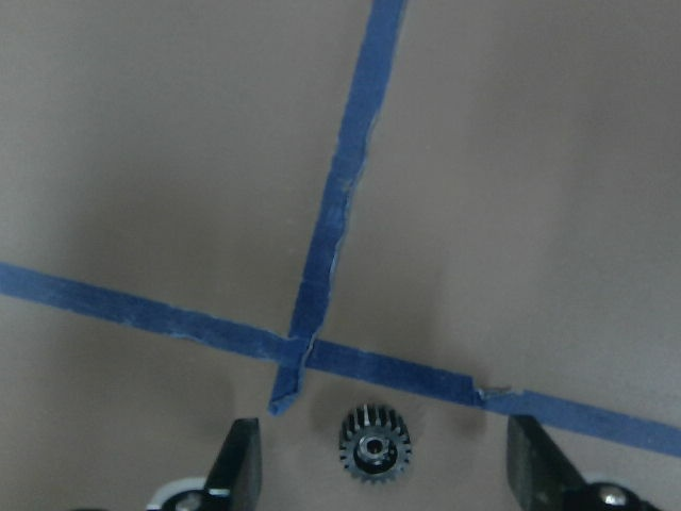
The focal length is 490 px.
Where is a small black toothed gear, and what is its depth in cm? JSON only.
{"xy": [375, 435], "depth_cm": 15.2}
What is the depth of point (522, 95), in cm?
14.0
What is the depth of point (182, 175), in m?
0.144
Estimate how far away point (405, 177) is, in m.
0.144
